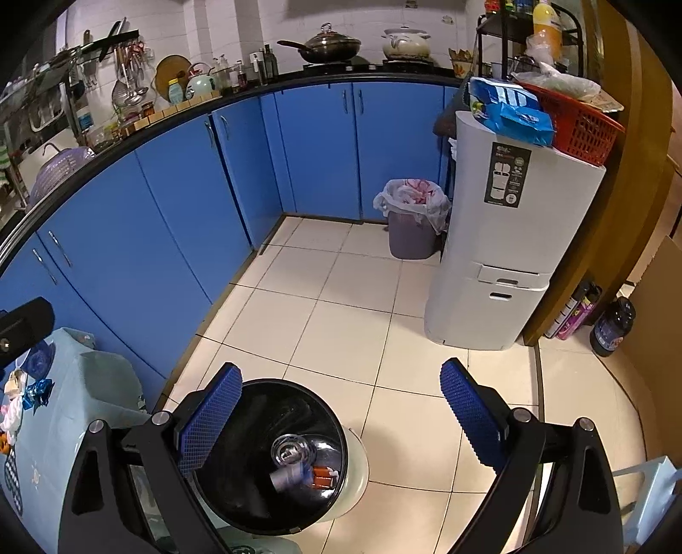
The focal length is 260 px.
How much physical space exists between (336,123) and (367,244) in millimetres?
603

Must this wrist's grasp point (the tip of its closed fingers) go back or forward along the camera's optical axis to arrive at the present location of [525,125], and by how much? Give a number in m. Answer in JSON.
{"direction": "forward", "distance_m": 0.162}

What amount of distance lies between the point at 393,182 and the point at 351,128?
0.311 metres

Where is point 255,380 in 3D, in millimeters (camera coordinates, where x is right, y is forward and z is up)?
(-121, 343, -129)

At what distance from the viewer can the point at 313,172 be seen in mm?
1222

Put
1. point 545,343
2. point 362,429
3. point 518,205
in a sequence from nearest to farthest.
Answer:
point 518,205, point 362,429, point 545,343

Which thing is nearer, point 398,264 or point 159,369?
point 159,369

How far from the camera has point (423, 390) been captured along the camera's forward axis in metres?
0.761

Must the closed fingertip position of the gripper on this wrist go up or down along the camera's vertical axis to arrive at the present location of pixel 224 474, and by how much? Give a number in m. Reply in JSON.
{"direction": "down", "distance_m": 0.270}

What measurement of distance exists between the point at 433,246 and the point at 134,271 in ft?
3.853

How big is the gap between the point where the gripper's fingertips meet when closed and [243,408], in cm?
32.6

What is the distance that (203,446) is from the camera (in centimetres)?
6.9

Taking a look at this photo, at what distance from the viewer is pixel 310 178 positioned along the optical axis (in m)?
1.257

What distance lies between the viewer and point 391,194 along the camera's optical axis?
3.364ft

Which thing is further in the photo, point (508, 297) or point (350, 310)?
point (350, 310)

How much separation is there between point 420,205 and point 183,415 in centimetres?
102.0

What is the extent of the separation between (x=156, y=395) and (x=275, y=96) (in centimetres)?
134.6

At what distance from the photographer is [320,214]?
1.417 metres

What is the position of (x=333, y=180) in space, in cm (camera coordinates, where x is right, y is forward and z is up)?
(-3.6, 122.8, 54.4)

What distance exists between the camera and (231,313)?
1038mm

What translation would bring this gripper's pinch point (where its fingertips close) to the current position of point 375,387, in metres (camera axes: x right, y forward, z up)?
(0.108, 0.658, -0.272)

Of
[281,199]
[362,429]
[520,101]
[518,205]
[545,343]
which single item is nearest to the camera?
[520,101]

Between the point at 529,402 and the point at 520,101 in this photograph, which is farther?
the point at 529,402

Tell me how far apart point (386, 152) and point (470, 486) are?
129.7cm

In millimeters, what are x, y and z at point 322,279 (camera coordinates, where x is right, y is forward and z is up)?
(-77, 1129, 43)

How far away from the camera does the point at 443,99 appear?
0.782 meters

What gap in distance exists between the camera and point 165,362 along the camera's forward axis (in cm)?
77.3
